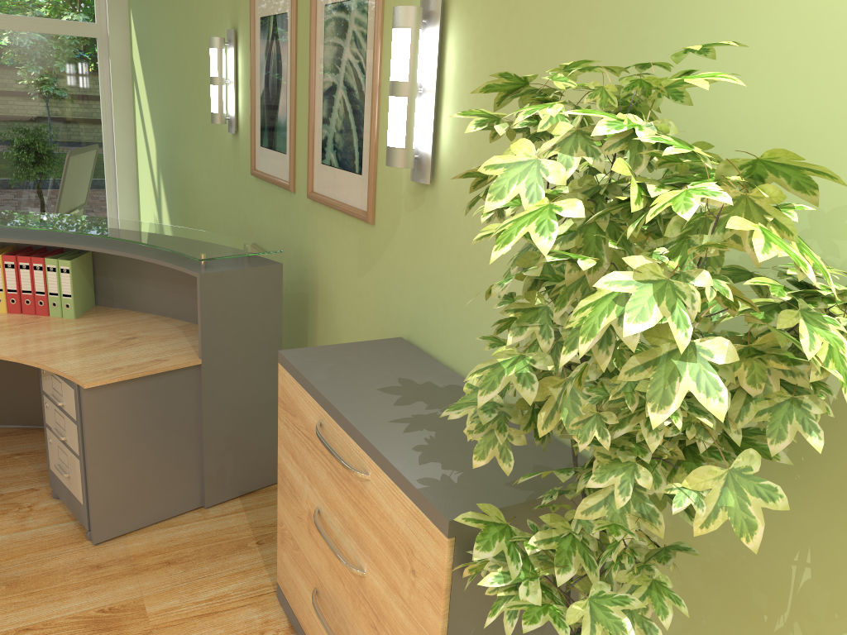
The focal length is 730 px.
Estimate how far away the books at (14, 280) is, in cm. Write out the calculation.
Edge pixels: (19, 248), (8, 313)
Real size: about 31.8 cm
Size in pixels = sqrt((19 - 8)^2 + (313 - 248)^2) = 66 px
Depth = focal length * real size / size in pixels = 730 * 31.8 / 66 = 351.7 cm
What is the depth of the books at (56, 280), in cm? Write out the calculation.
Edge pixels: (67, 250), (51, 316)
Real size: about 32.6 cm
Size in pixels = sqrt((67 - 51)^2 + (316 - 250)^2) = 68 px
Depth = focal length * real size / size in pixels = 730 * 32.6 / 68 = 350.0 cm
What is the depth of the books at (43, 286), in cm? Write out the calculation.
Edge pixels: (52, 250), (37, 315)
Real size: about 32.5 cm
Size in pixels = sqrt((52 - 37)^2 + (315 - 250)^2) = 67 px
Depth = focal length * real size / size in pixels = 730 * 32.5 / 67 = 354.1 cm
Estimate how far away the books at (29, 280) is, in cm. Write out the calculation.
Edge pixels: (33, 246), (23, 314)
Real size: about 33.2 cm
Size in pixels = sqrt((33 - 23)^2 + (314 - 246)^2) = 69 px
Depth = focal length * real size / size in pixels = 730 * 33.2 / 69 = 351.2 cm
